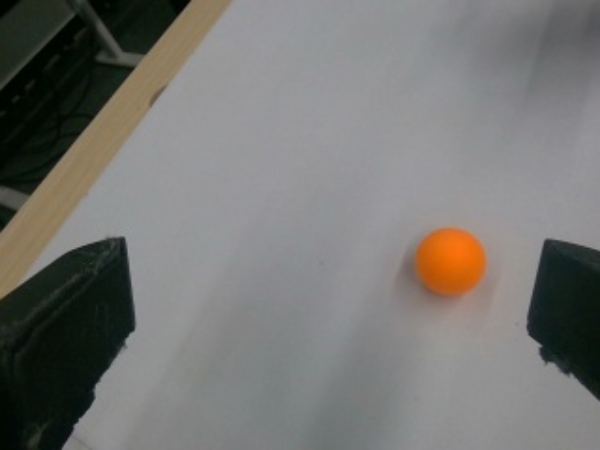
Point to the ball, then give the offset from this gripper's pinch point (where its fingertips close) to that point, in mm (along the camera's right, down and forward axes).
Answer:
[449,259], offset (76, 12, 118)

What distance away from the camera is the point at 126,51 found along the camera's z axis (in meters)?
1.825

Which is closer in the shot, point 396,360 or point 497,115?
point 396,360

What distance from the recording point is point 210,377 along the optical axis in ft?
0.874

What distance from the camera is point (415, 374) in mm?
239

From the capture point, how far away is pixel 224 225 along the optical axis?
0.327 meters

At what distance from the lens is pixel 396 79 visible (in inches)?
14.32

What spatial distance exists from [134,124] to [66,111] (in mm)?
1531

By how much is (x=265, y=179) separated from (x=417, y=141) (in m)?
0.126

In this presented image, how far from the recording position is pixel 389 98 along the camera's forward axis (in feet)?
1.163

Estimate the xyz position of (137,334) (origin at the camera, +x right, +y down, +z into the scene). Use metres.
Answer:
(-0.119, 0.080, 0.296)

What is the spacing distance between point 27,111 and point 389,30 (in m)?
1.897

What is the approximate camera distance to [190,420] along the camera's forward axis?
256 millimetres

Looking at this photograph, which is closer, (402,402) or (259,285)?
(402,402)

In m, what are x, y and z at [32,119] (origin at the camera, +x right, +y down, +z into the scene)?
(-1.149, -0.456, 1.724)

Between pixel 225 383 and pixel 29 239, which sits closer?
pixel 225 383

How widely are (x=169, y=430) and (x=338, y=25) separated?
0.397 meters

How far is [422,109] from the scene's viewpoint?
339 mm
